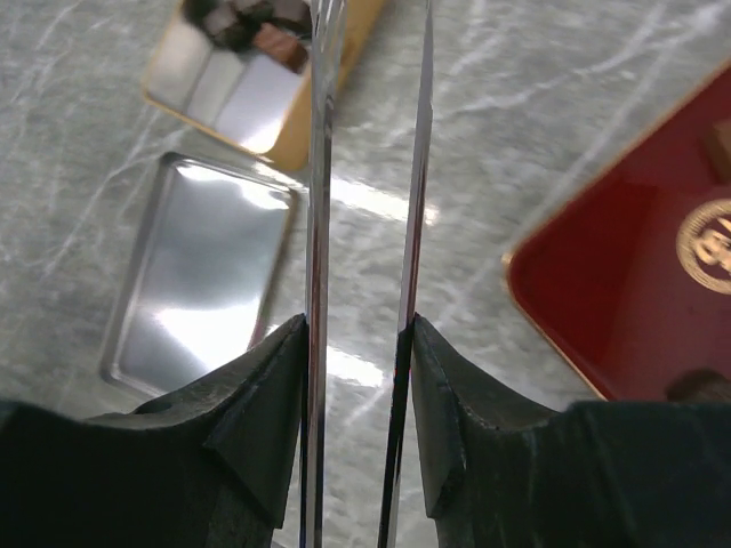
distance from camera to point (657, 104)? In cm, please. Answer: 28.1cm
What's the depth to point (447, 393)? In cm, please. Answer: 8.3cm
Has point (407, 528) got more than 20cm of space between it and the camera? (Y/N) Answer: Y
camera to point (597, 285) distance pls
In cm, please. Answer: 28.4cm
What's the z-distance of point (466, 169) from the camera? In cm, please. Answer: 30.7cm
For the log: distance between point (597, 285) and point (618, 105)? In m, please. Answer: 0.117m
